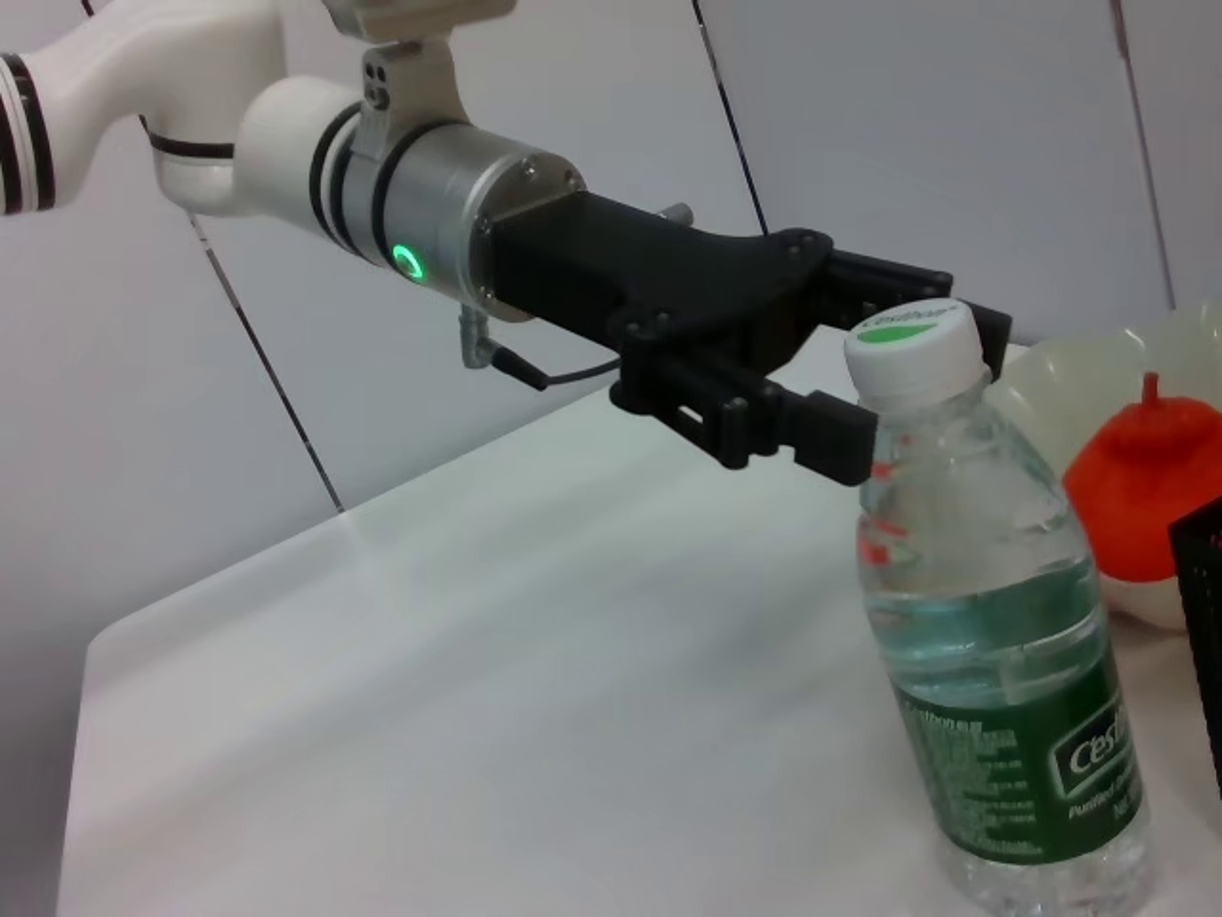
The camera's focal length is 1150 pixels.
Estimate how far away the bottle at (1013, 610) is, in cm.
29.4
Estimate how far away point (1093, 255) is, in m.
0.63
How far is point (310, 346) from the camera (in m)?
0.85
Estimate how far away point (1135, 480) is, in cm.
42.3
